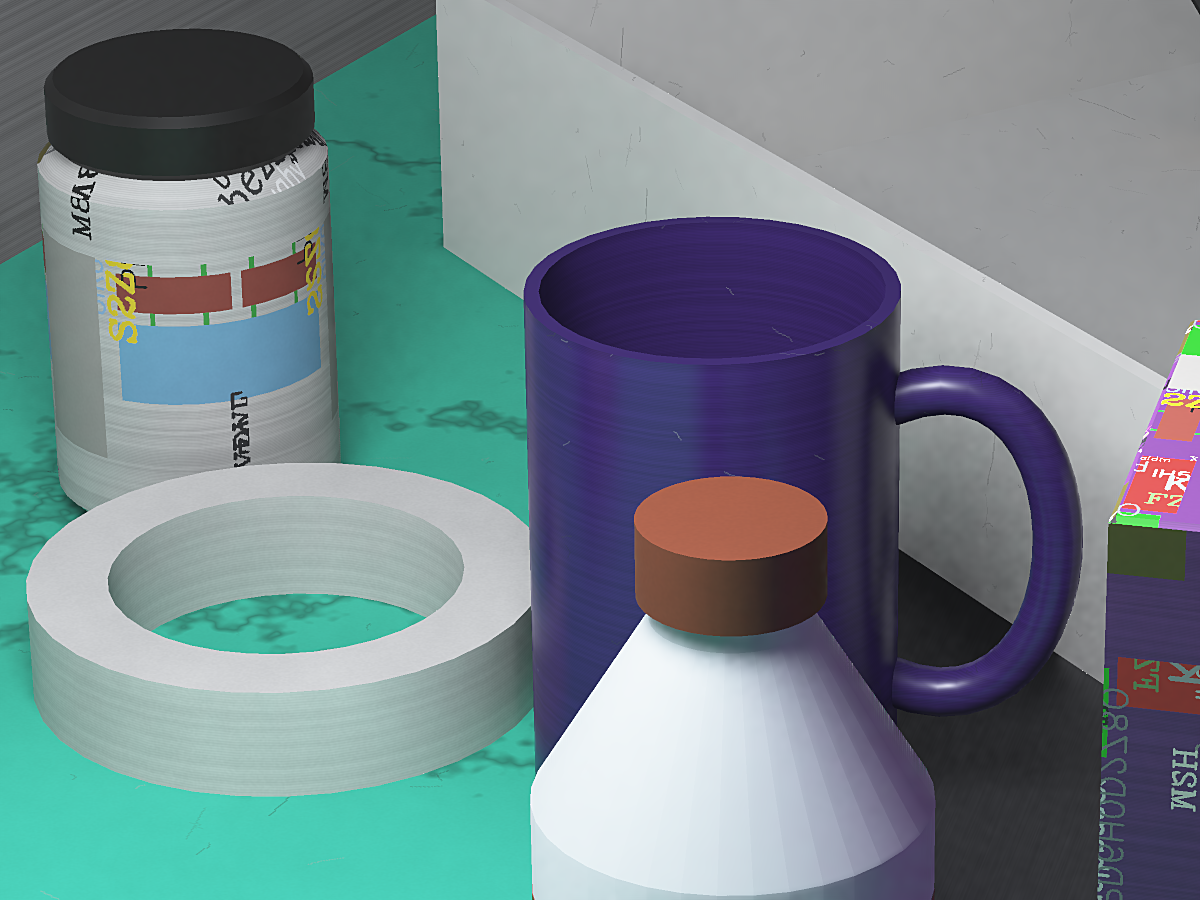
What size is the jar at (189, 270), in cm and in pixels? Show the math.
Actual span ≈ 10.2 cm
Edges: (173, 29), (203, 471)
Span in the image = sqrt((203 - 173)^2 + (471 - 29)^2) = 443 px
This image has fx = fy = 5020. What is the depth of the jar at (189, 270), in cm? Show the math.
Depth = focal length * actual span / span in the image = 5020 * 10.2 / 443 = 115.6 cm
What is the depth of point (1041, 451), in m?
0.981
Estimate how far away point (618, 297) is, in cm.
101.4
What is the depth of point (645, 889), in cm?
77.2
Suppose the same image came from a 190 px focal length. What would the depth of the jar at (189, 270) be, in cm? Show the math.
Depth = focal length * actual span / span in the image = 190 * 10.2 / 443 = 4.4 cm
